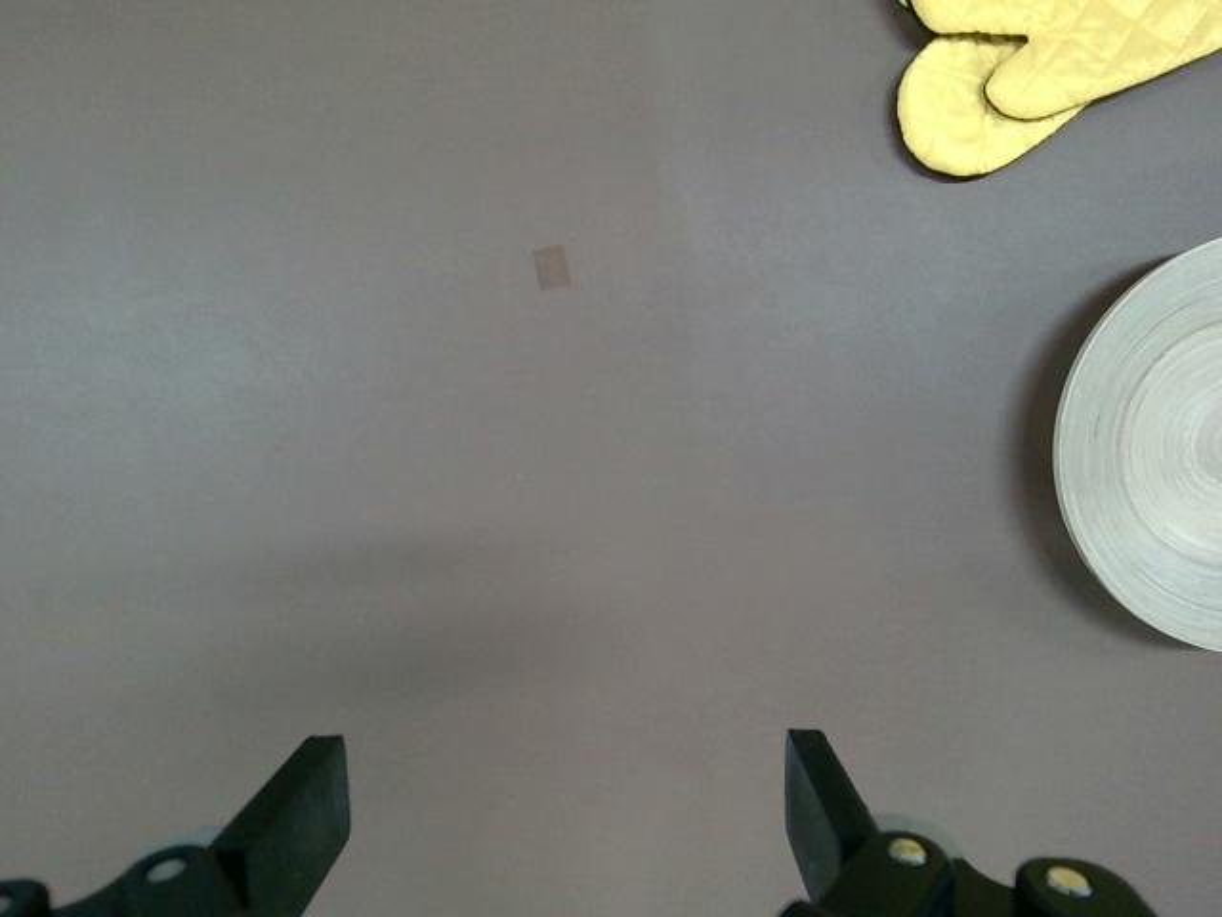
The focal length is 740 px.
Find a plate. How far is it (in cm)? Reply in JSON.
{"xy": [1138, 415], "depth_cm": 52.9}
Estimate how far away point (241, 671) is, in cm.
58.4
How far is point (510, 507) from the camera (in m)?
0.56
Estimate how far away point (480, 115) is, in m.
0.54
